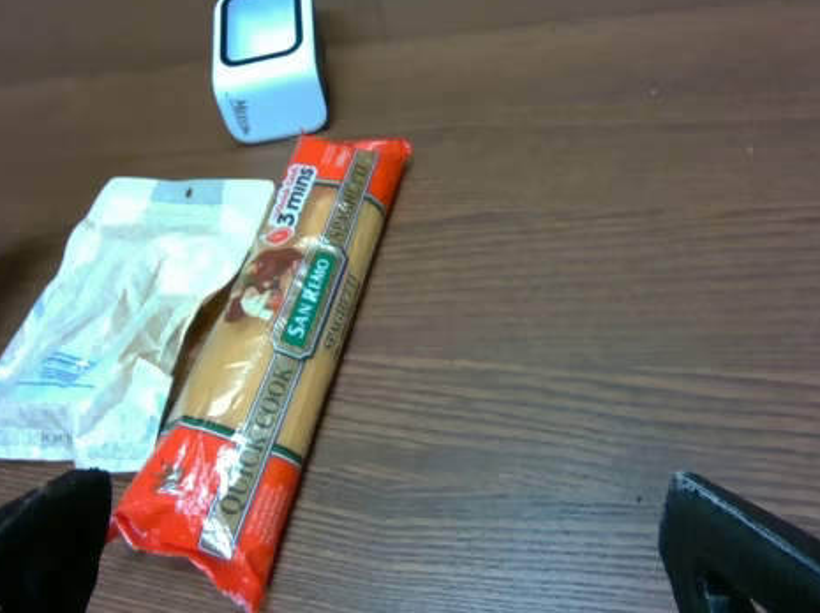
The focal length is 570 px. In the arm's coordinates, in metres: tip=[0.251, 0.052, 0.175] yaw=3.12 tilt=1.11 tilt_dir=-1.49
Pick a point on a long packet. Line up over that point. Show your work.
Long packet: pixel (207, 499)
Spot straight below the gripper: below the picture
Offset right in the picture ~ -0.112 m
Offset up in the picture ~ 0.057 m
Picture right, in the arm's axes = (cos(yaw), sin(yaw)) = (cos(3.12), sin(3.12)) = (-1.000, 0.022)
Picture up, in the arm's axes = (-sin(yaw), cos(yaw)) = (-0.022, -1.000)
Move = offset right * picture right + offset up * picture up = -0.112 * (-1.000, 0.022) + 0.057 * (-0.022, -1.000) = (0.111, -0.059) m
Goal = tip + move = (0.251, 0.052) + (0.111, -0.059) = (0.362, -0.007) m
Distance to move = sqrt(0.111**2 + (-0.059)**2) = 0.126 m
Lined up before moving (within 0.02 m)? 0.126 >= 0.02, so no
